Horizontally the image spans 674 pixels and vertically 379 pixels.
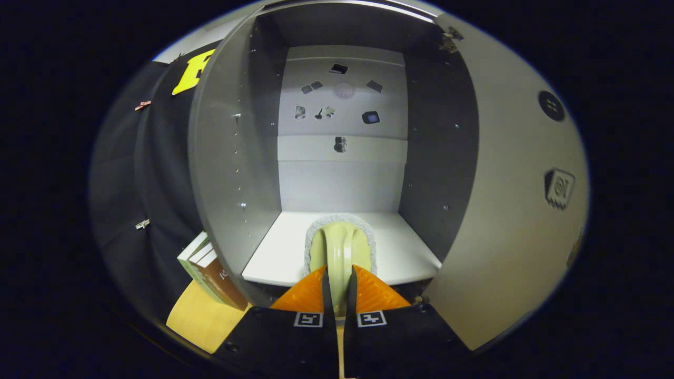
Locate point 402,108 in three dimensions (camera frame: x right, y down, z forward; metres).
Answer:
(0.170, -0.282, 0.401)

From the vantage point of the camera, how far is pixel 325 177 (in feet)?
1.53

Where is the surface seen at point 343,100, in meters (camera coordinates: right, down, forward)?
(0.004, -0.292, 0.394)

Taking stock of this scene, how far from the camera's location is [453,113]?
22.0 cm

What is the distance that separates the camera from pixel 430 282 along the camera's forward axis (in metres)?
0.26

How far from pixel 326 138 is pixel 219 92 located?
1.020ft

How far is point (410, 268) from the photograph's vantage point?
0.26 m

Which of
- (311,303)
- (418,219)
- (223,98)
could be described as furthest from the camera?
(418,219)

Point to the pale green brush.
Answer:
(339, 247)

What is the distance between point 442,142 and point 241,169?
363 mm

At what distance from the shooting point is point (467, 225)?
0.19 metres

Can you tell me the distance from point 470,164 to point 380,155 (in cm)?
27.2

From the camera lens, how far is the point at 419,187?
0.39 metres

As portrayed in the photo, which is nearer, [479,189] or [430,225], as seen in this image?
[479,189]

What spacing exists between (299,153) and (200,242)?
0.41 m

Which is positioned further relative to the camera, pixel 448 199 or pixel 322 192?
pixel 322 192

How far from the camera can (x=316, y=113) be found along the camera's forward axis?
0.40m

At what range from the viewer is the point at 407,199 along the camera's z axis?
17.93 inches
